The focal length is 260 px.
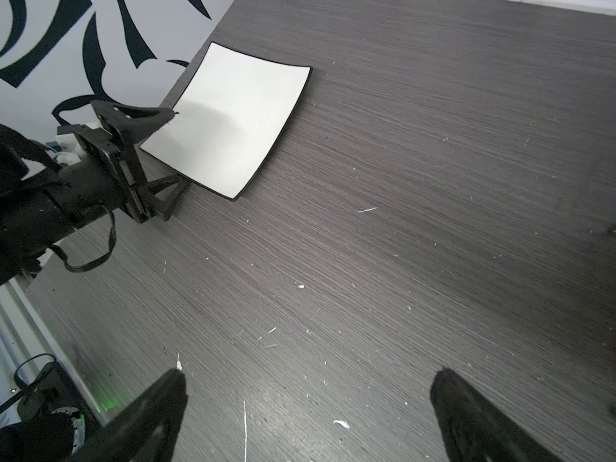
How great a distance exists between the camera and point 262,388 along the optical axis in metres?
0.28

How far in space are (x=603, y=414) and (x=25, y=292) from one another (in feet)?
2.44

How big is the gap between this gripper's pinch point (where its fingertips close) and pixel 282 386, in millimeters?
216

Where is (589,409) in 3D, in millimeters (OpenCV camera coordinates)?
(233, 138, 210)

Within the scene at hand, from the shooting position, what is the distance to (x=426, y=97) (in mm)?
337

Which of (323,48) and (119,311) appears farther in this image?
(323,48)

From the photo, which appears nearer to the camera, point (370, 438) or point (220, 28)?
point (370, 438)

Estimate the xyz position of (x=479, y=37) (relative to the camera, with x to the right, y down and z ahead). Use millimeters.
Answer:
(226, -238, 342)

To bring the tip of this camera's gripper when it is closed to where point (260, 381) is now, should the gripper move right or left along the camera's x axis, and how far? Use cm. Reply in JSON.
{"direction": "left", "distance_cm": 5.3}

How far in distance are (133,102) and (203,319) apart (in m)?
0.43

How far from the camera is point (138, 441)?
0.219 ft

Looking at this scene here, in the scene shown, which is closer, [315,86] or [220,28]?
[315,86]

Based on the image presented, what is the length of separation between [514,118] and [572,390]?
0.26 m

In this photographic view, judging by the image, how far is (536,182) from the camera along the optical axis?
272 mm

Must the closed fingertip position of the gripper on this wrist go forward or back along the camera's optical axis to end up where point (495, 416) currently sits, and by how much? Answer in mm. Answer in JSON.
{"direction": "back", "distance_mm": 24}

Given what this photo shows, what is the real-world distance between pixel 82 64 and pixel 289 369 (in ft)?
1.78

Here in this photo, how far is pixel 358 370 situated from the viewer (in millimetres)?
265

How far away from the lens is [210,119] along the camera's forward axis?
41.2 centimetres

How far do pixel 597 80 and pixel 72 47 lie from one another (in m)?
0.70

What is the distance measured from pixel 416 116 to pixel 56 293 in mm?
587

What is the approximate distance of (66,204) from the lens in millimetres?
263

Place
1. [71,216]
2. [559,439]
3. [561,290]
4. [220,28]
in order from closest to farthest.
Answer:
[559,439], [561,290], [71,216], [220,28]

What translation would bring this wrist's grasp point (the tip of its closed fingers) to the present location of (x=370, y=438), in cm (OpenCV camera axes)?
(6.0, 13.5, 15.1)

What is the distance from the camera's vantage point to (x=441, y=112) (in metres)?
0.33

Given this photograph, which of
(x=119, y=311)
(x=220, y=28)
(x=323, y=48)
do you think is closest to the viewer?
(x=119, y=311)

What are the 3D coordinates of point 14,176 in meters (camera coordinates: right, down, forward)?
(-0.257, -0.045, 0.229)

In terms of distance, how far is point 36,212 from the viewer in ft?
0.81
